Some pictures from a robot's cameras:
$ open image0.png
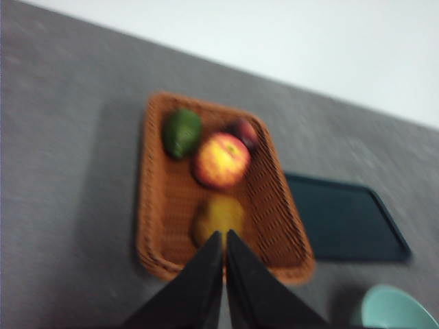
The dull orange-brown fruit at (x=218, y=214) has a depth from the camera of thirty-five centimetres.
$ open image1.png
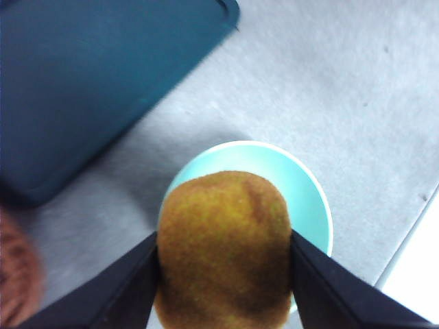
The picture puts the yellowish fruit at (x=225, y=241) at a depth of ten centimetres.
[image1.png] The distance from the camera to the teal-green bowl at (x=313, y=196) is twenty-three centimetres.
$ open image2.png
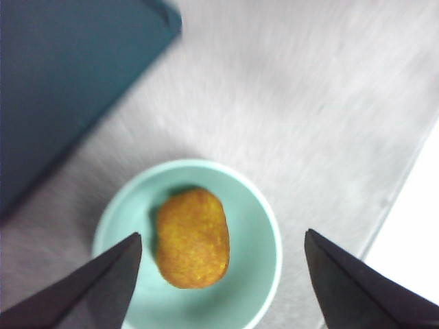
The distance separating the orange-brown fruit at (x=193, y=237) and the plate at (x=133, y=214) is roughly six centimetres.
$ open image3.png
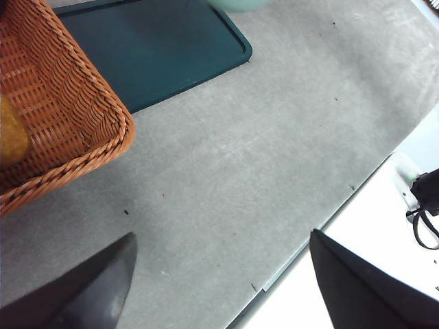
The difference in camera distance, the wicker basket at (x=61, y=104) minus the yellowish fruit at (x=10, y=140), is seven centimetres.
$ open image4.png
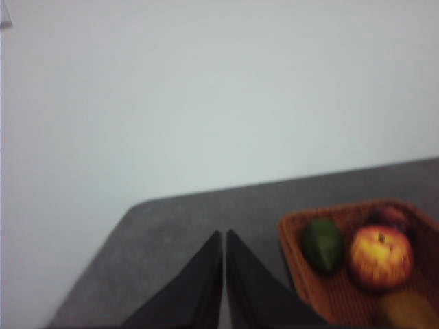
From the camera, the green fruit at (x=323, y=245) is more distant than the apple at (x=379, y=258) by six centimetres.
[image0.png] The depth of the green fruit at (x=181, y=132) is forty-two centimetres.
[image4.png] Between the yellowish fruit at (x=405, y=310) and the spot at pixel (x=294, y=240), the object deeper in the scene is the spot at pixel (x=294, y=240).
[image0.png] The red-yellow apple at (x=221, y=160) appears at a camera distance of thirty-nine centimetres.
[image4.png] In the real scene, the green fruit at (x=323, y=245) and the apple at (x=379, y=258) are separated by seven centimetres, point to point.
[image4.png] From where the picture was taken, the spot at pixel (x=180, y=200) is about seventy-six centimetres away.
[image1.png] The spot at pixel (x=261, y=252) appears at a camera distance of eleven centimetres.
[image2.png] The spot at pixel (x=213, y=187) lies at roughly twenty-four centimetres from the camera.
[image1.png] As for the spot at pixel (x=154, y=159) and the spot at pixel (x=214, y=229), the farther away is the spot at pixel (x=154, y=159).
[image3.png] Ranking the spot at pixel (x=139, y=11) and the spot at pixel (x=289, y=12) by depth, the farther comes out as the spot at pixel (x=289, y=12).
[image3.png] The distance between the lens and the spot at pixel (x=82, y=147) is thirty-two centimetres.
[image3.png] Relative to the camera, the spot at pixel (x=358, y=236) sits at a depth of forty-three centimetres.
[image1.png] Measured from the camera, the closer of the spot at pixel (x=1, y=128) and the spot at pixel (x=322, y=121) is the spot at pixel (x=1, y=128).
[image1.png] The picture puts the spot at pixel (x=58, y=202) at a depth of twenty-four centimetres.
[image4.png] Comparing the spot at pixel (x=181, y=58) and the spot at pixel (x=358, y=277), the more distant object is the spot at pixel (x=181, y=58).
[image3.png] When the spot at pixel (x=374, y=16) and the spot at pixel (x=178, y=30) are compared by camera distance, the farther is the spot at pixel (x=374, y=16).
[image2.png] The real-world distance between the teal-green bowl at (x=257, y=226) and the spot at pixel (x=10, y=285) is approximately eighteen centimetres.
